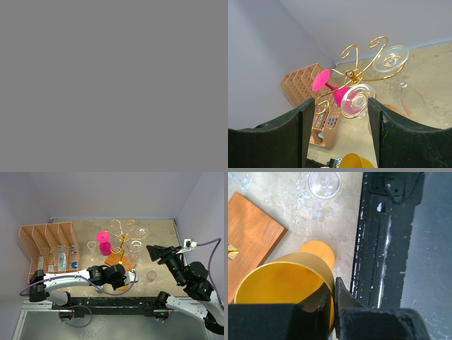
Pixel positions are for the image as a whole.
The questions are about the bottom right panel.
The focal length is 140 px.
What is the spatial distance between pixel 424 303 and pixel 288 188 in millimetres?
391

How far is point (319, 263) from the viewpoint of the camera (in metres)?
0.130

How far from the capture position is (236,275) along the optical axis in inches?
10.98

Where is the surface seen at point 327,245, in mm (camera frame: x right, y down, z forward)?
(-29, -24, 284)

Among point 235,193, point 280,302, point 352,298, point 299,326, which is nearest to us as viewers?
point 299,326

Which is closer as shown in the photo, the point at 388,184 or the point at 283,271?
the point at 283,271

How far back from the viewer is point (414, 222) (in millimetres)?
288

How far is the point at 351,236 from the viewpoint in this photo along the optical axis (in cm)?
29.6

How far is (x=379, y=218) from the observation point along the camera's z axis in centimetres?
28.9

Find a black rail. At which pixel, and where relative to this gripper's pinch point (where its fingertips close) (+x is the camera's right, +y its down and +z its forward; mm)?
[375,242], offset (80, -57, 145)

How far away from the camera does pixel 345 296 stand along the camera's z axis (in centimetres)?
9.0

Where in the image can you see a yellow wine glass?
[280,281]

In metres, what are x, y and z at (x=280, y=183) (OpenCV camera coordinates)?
(-0.128, -0.155, 0.284)

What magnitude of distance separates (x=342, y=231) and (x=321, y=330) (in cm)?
25.0

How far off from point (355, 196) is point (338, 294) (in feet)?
0.826

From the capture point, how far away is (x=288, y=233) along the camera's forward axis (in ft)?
0.960

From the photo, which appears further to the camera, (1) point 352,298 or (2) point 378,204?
(2) point 378,204

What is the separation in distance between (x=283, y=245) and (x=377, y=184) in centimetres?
23.8

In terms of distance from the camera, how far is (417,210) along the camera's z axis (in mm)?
286
